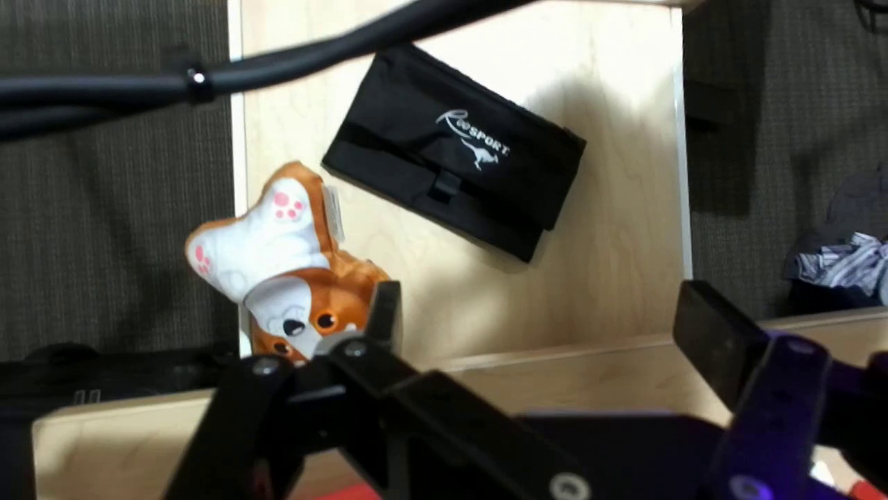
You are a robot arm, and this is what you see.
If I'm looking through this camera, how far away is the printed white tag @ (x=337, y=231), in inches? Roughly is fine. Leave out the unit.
13

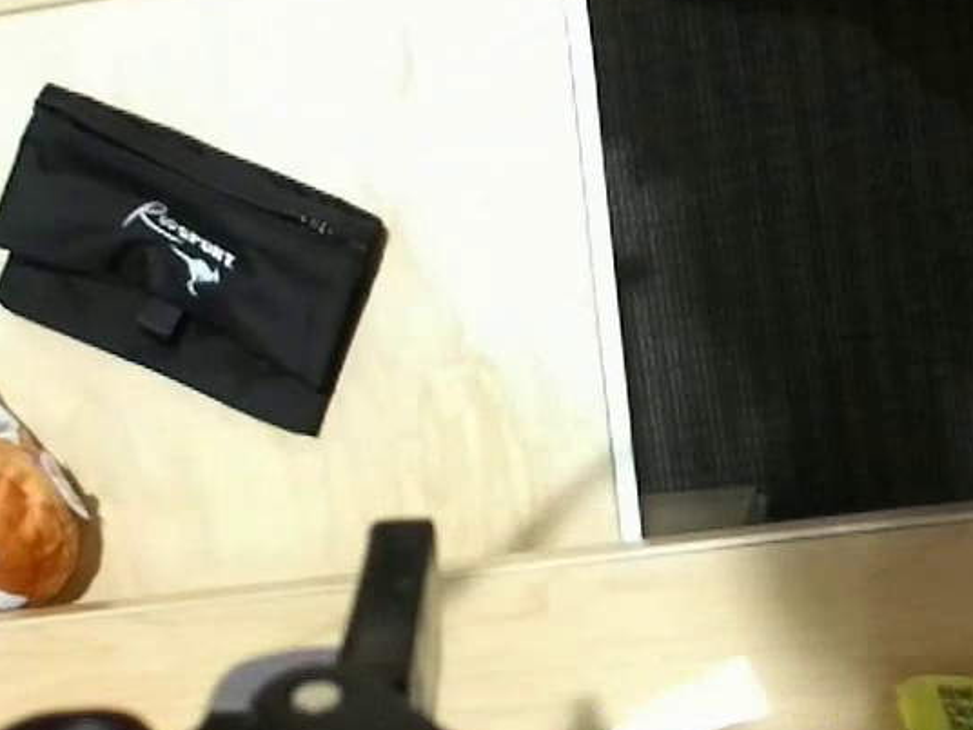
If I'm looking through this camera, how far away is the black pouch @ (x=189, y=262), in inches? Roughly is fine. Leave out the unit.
23

